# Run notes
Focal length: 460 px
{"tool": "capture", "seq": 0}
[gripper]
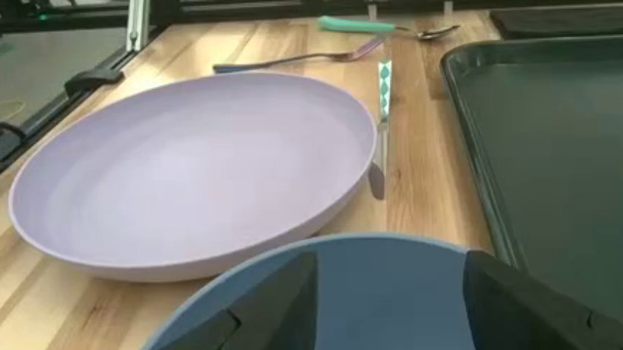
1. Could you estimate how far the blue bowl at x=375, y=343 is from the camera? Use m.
0.187 metres
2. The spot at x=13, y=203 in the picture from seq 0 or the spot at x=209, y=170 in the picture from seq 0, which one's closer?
the spot at x=13, y=203 in the picture from seq 0
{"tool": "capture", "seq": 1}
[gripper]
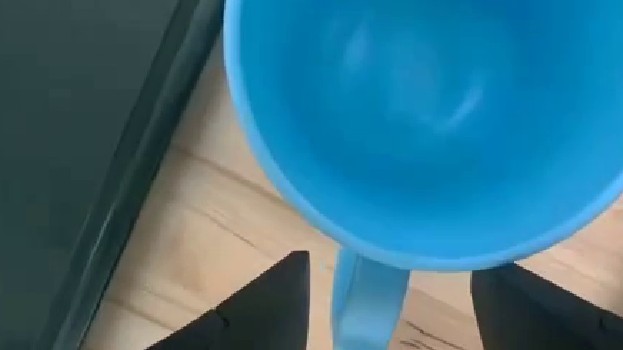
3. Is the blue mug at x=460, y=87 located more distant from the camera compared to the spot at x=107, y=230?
no
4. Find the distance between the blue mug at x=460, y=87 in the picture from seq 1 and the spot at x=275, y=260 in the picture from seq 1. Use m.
0.096 metres
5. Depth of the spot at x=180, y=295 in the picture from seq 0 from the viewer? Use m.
0.260 metres
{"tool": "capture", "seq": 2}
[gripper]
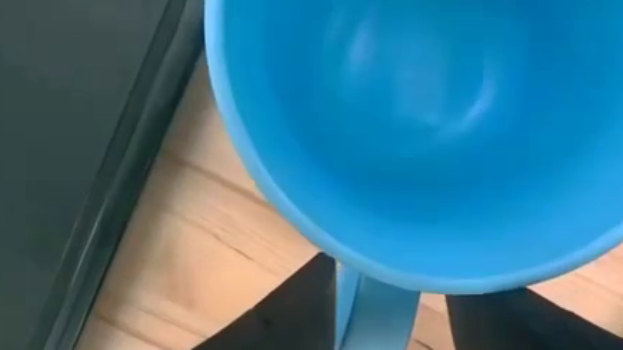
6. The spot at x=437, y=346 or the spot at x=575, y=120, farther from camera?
the spot at x=437, y=346
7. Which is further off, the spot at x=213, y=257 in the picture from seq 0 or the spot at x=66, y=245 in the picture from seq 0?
the spot at x=66, y=245 in the picture from seq 0
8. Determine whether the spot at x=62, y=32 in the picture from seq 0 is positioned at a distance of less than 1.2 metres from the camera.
yes
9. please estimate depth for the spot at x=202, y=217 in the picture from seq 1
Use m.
0.184 metres
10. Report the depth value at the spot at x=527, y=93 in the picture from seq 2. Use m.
0.114 metres
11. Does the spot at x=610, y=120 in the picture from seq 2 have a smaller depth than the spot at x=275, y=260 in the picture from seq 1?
yes
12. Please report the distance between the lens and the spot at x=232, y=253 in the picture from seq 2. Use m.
0.172 metres
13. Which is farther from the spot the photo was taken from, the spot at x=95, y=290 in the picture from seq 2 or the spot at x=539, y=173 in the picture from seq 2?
the spot at x=95, y=290 in the picture from seq 2
